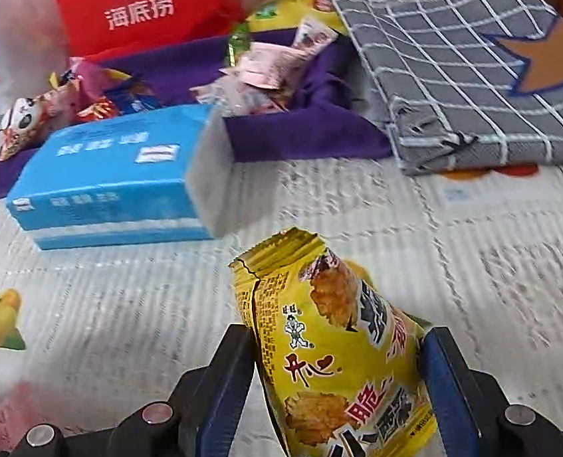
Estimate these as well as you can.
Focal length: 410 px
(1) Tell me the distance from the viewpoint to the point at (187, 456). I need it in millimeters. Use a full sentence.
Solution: The camera is separated from the point at (187, 456) by 67 millimeters.
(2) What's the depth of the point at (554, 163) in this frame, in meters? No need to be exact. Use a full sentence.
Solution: The distance between the lens and the point at (554, 163) is 0.26 meters.
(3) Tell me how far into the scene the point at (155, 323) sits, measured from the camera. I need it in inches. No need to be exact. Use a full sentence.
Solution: Seen from the camera, the point at (155, 323) lies at a depth of 9 inches.
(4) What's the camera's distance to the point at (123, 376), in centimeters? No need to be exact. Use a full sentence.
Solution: From the lens, the point at (123, 376) is about 20 centimeters away.
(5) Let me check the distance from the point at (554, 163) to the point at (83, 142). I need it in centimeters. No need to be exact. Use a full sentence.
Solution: The segment joining the point at (554, 163) and the point at (83, 142) has a length of 35 centimeters.
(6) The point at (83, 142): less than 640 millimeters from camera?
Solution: Yes
